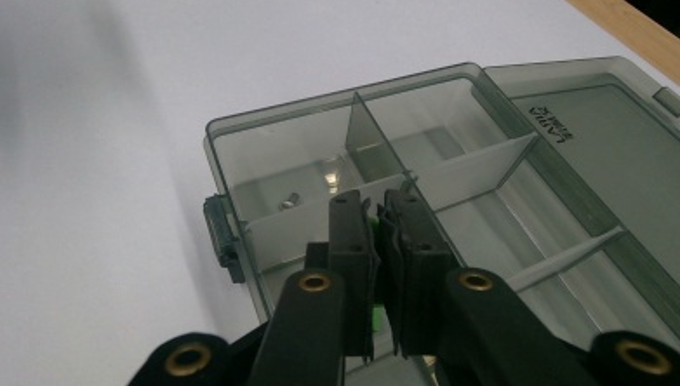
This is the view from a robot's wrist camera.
> Give me the depth of the spot at [39, 345]. Tell me briefly.
Its depth is about 13.5 cm.
> depth from camera for the spot at [367, 46]
Tell me briefly.
25.0 cm from the camera.
> So how far away from us is the spot at [58, 299] in this picture? Tell me briefly.
I'd say 14.4 cm.
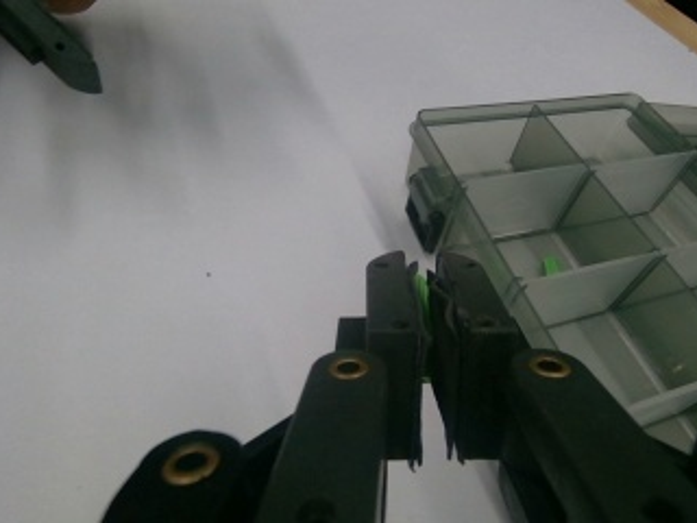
> Give me the depth of the spot at [587, 147]. Tell me briefly.
Its depth is about 25.9 cm.
> depth from camera for the spot at [72, 160]
Tell me briefly.
23.6 cm from the camera.
> So how far away from us is the spot at [179, 94] in this picture? Tell me briefly.
I'd say 27.5 cm.
